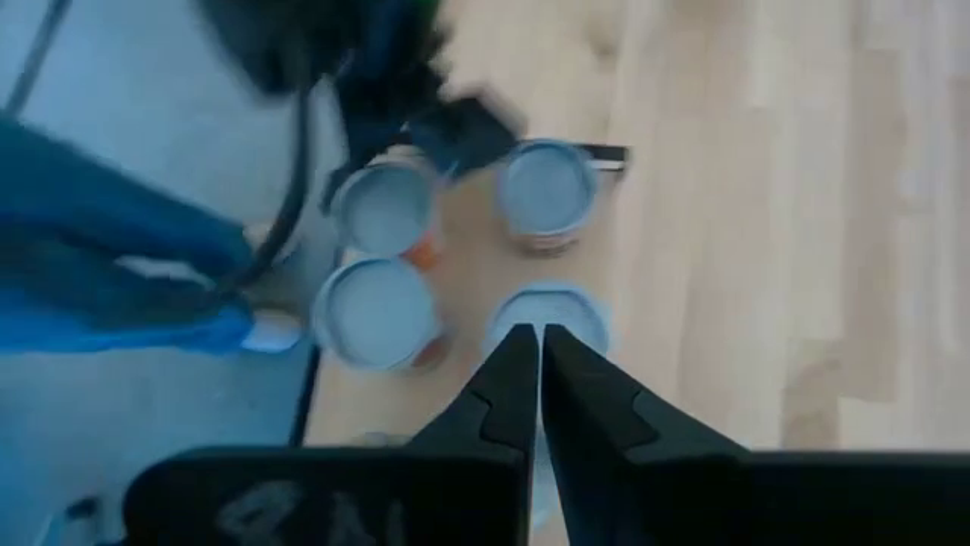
Question: Tell me if the can located at <547, 176> is wider than 0.1 m.
(a) No (b) Yes
Answer: a

Question: Tell me how far into the scene the can located at <547, 176> sits, measured from the camera.
(a) 0.68 m (b) 0.31 m
Answer: b

